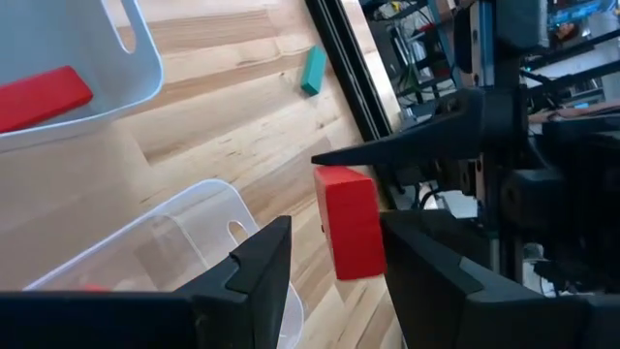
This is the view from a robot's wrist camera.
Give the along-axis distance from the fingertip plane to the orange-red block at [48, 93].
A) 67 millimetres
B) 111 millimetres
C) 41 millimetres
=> B) 111 millimetres
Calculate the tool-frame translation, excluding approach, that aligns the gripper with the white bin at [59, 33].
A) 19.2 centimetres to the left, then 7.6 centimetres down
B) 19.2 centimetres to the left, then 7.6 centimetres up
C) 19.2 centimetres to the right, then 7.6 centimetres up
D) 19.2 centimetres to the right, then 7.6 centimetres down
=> B) 19.2 centimetres to the left, then 7.6 centimetres up
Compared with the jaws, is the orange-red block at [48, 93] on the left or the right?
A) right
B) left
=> B) left
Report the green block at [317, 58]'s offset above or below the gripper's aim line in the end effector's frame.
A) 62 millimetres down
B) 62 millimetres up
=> B) 62 millimetres up
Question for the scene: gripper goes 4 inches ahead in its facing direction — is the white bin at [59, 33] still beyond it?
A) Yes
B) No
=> A) Yes
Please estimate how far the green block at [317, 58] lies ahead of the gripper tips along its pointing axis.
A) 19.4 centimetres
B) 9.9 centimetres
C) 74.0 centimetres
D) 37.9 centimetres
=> D) 37.9 centimetres
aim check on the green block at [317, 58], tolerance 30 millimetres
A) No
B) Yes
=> A) No
